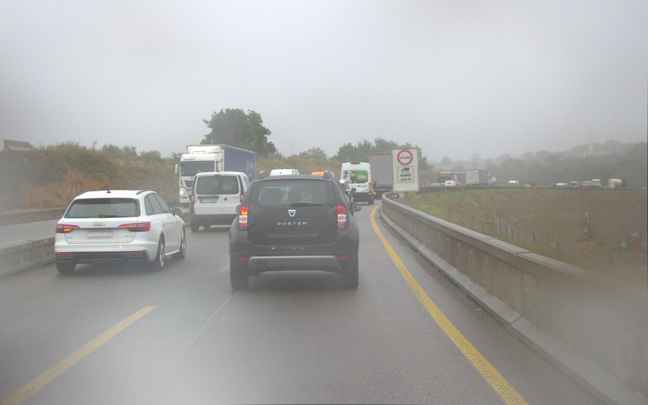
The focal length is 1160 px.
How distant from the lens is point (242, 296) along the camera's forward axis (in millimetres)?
15371

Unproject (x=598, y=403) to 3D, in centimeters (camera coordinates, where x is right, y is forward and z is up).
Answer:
(176, 738, -130)

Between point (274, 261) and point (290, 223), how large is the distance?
1.78 ft

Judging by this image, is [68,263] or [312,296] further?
[68,263]

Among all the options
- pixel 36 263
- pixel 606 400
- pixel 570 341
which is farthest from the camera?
pixel 36 263

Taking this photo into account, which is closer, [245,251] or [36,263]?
[245,251]

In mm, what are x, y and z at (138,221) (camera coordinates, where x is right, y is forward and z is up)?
(-2983, 18856, -371)

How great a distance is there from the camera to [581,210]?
1014 centimetres

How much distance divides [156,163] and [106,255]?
66.4 inches

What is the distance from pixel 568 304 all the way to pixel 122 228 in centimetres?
1097

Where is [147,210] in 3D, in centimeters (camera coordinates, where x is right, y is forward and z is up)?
(-288, 1915, -19)

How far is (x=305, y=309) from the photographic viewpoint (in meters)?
15.3

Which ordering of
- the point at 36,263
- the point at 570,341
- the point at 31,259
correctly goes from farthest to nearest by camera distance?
the point at 31,259, the point at 36,263, the point at 570,341

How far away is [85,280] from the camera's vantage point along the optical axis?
18562mm

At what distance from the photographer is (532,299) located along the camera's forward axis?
418 inches

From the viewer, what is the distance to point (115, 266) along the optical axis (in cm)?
1879

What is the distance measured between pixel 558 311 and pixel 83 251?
11.0m

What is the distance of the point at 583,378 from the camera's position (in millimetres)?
8178

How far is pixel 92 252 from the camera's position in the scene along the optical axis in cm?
1884

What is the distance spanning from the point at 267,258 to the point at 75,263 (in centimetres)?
471

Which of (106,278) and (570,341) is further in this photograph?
(106,278)

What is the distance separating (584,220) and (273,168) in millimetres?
7308

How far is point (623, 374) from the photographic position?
7.34m
